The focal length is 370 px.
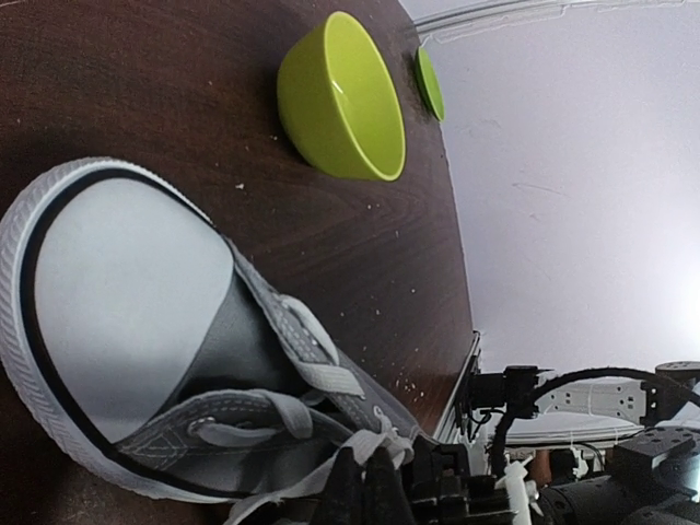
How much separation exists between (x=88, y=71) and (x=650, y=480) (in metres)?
0.33

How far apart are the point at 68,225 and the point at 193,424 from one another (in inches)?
2.36

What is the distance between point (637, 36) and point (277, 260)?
2.888 feet

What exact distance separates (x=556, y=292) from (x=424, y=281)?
1.395ft

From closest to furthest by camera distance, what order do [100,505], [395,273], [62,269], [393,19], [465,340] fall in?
[62,269] < [100,505] < [395,273] < [393,19] < [465,340]

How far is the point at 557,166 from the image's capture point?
660 millimetres

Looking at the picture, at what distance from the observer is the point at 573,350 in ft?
2.33

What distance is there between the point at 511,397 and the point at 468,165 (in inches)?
18.62

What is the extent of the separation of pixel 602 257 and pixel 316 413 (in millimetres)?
748

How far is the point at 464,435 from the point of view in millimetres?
561

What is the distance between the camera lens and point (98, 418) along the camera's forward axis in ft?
0.22

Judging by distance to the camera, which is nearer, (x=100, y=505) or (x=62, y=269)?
(x=62, y=269)

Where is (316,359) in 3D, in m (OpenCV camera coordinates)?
(-0.014, 0.028, 0.119)

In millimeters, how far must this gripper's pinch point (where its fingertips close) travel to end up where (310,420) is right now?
29

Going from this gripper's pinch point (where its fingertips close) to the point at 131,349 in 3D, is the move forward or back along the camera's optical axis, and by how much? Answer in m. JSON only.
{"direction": "back", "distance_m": 0.018}

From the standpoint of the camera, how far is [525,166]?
0.69 m

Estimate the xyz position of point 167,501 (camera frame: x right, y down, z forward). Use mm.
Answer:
(-74, 87, 110)

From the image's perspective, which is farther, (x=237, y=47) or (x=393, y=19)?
(x=393, y=19)

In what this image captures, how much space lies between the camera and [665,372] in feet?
1.08

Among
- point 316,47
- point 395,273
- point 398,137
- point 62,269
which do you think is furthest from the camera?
point 395,273

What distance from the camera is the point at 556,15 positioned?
58.7cm

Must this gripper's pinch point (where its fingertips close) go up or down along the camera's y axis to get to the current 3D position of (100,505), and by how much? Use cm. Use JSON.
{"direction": "down", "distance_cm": 2.5}

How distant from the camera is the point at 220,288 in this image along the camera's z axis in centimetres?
9.9

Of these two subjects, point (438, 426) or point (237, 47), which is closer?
point (237, 47)

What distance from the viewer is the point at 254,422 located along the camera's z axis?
104 millimetres

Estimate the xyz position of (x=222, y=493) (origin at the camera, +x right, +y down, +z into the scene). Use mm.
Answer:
(-46, 74, 104)

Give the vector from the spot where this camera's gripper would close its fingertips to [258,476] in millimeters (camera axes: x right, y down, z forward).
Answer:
(-37, 19, 21)
